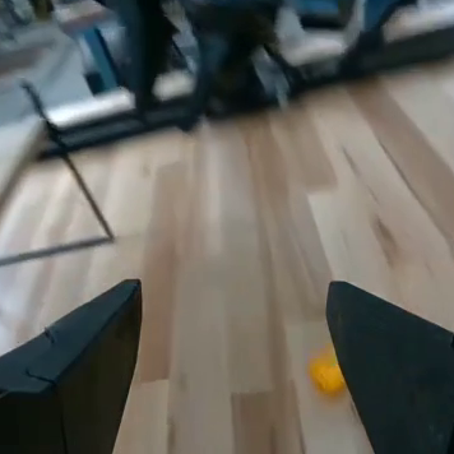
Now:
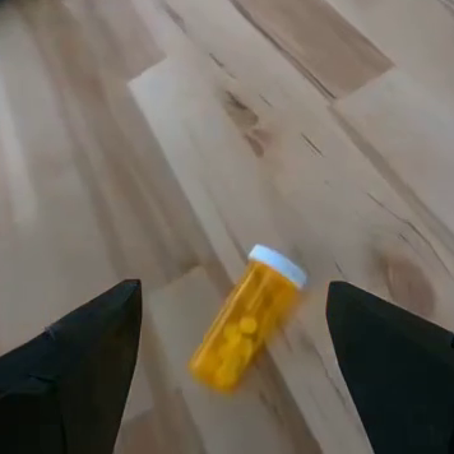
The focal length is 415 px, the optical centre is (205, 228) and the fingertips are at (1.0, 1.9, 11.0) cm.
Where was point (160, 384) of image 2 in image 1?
[281, 376]
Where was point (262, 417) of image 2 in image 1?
[347, 422]
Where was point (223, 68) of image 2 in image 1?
[379, 205]
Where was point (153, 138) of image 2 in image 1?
[316, 232]
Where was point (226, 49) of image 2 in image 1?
[384, 194]
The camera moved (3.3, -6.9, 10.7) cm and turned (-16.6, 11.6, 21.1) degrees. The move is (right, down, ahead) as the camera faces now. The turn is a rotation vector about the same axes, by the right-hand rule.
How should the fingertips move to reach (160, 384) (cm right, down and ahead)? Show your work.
Same point in image 1: (281, 376)
Lens distortion: small
Without the rotation = (281, 376) rotated by (16.6, -11.6, -21.1) degrees = (219, 231)
Parallax in y = 231 - 384 = -153 px
Pixels from centre = 231 - 228 = 3 px
Depth = (focal length * move down - pixels from centre * move ahead) / parallax = (415 * (-6.9) - 3 * 10.7) / (-153) = (-2863.5 - 32.1) / (-153) = -2895.6 / (-153) = 18.9 cm
Right of the camera = (x - centre x) * depth / focal length = (160 - 205) * 18.9 / 415 = -2.0 cm
Down from the camera = (y - centre y) * depth / focal length = (384 - 228) * 18.9 / 415 = 7.1 cm
Offset = (right, down, depth) - fingertips = (-2.0, 7.1, 18.9) - (1.0, 1.9, 11.0) = (-3.0, 5.2, 7.9) cm
Is that point where the fingertips would close? no
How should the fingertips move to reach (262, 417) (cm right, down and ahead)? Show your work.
Same point in image 1: (347, 422)
Lens distortion: small
Without the rotation = (347, 422) rotated by (16.6, -11.6, -21.1) degrees = (285, 245)
Parallax in y = 245 - 417 = -172 px
Pixels from centre = 245 - 228 = 17 px
Depth = (focal length * move down - pixels from centre * move ahead) / parallax = (415 * (-6.9) - 17 * 10.7) / (-172) = (-2863.5 - 181.9) / (-172) = -3045.4 / (-172) = 17.7 cm
Right of the camera = (x - centre x) * depth / focal length = (262 - 205) * 17.7 / 415 = 2.4 cm
Down from the camera = (y - centre y) * depth / focal length = (417 - 228) * 17.7 / 415 = 8.1 cm
Offset = (right, down, depth) - fingertips = (2.4, 8.1, 17.7) - (1.0, 1.9, 11.0) = (1.4, 6.2, 6.7) cm
Is that point where the fingertips would close? no
